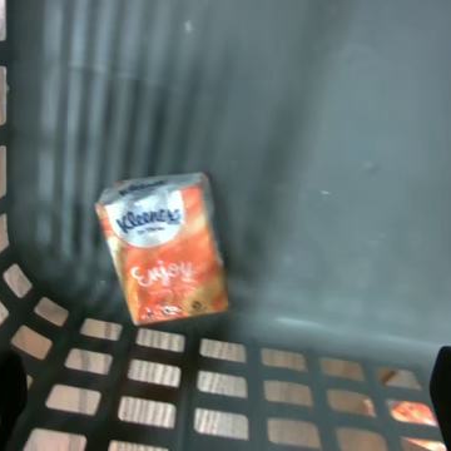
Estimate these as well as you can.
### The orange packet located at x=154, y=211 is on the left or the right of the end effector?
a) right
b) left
b

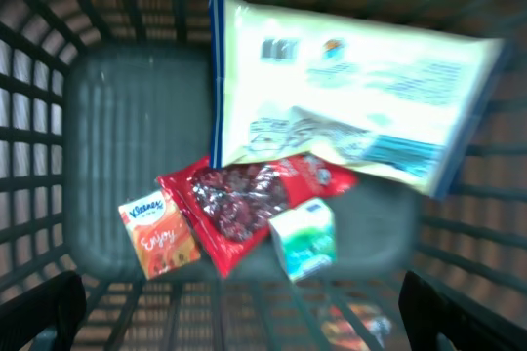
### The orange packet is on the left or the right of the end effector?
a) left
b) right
a

